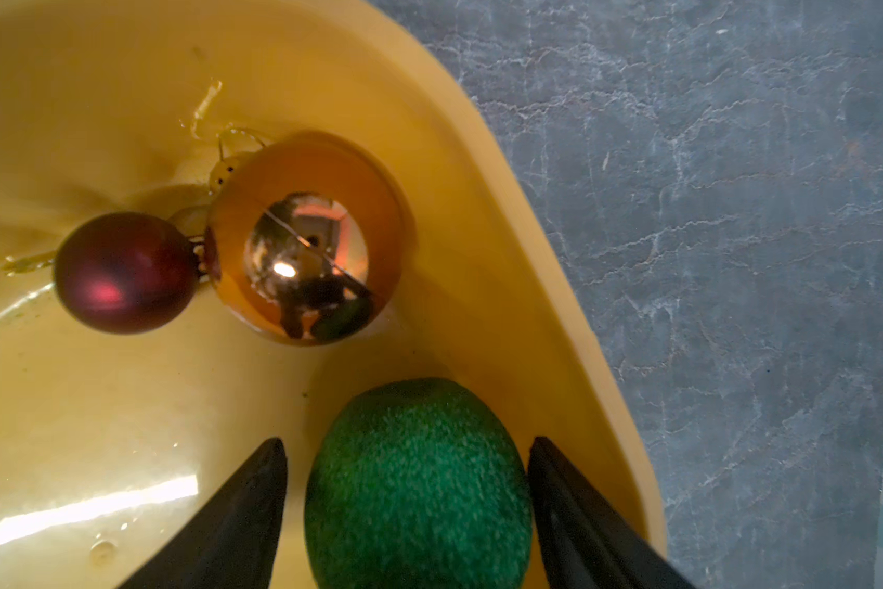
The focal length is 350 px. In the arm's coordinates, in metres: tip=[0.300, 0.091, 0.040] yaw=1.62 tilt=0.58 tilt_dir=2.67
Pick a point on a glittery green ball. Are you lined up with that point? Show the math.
Glittery green ball: at (419, 503)
Spot straight below the gripper: (411, 466)
Error right in the picture ≈ -0.005 m, ignoring height (the point only appears right of the landing spot because of the viewpoint)
Error up in the picture ≈ 0.001 m
Picture right, in the arm's axes = (cos(yaw), sin(yaw)) = (cos(1.62), sin(1.62)) = (-0.049, 0.999)
Picture up, in the arm's axes = (-sin(yaw), cos(yaw)) = (-0.999, -0.049)
Move = error right × picture right + error up × picture up = -0.005 × (-0.049, 0.999) + 0.001 × (-0.999, -0.049) = (-0.001, -0.005) m
Goal = tip + move = (0.300, 0.091) + (-0.001, -0.005) = (0.299, 0.086) m
Length of the move = √((-0.001)² + (-0.005)²) = 0.005 m
Lined up (within 0.02 m)? 0.005 < 0.02, so yes
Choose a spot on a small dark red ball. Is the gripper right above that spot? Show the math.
Small dark red ball: at (124, 265)
Spot straight below the gripper: (411, 466)
Error right in the picture ≈ -0.068 m
Error up in the picture ≈ 0.049 m
Picture right, in the arm's axes = (cos(yaw), sin(yaw)) = (cos(1.62), sin(1.62)) = (-0.049, 0.999)
Picture up, in the arm's axes = (-sin(yaw), cos(yaw)) = (-0.999, -0.049)
Move = error right × picture right + error up × picture up = -0.068 × (-0.049, 0.999) + 0.049 × (-0.999, -0.049) = (-0.046, -0.070) m
Goal = tip + move = (0.300, 0.091) + (-0.046, -0.070) = (0.254, 0.021) m
Length of the move = √((-0.046)² + (-0.070)²) = 0.084 m
Lined up (within 0.02 m)? 0.084 ≥ 0.02, so no
